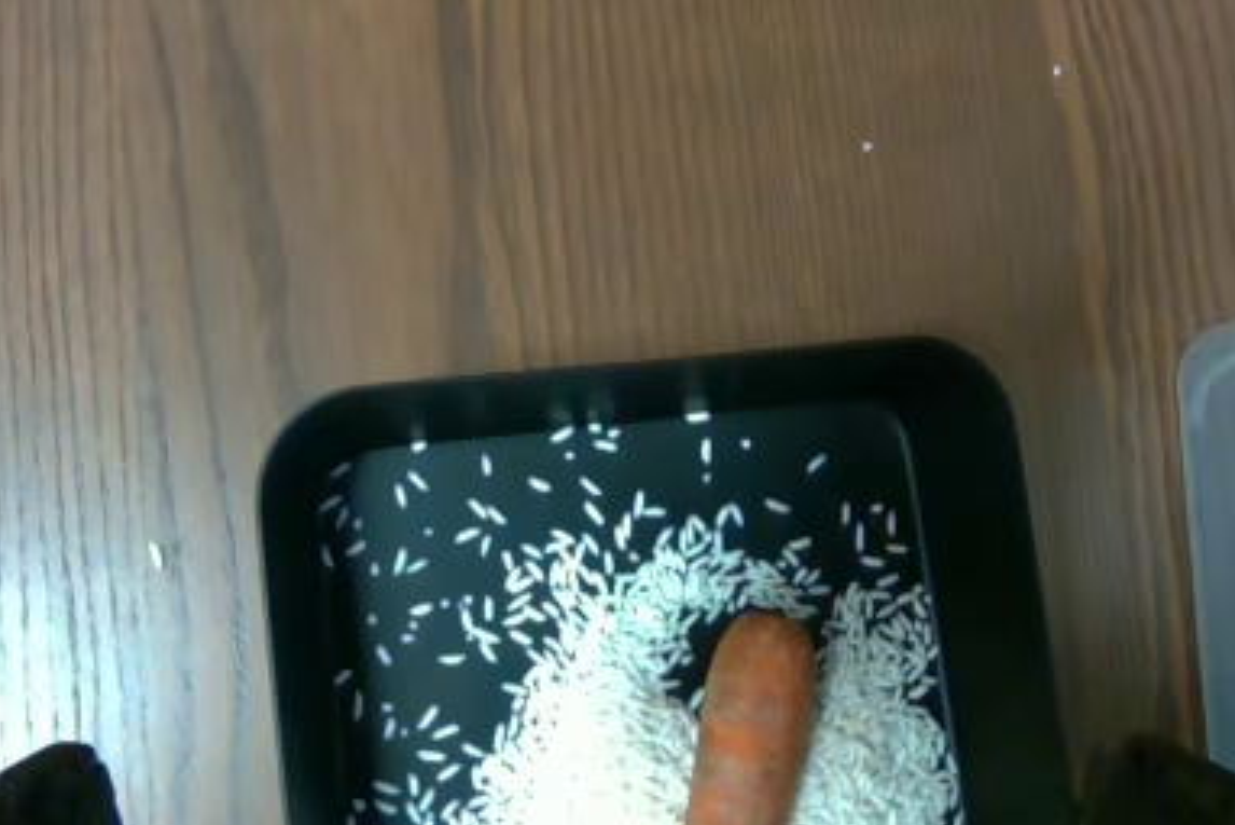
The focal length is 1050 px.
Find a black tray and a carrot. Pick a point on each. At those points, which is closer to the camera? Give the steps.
Black tray: at (906, 396), depth ≈ 29.4 cm
Carrot: at (764, 664), depth ≈ 26.4 cm
Comparison: 26.4 < 29.4
Closer to the camera: carrot
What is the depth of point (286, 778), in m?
0.24
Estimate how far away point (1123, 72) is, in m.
0.34
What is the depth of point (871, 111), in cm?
31.9
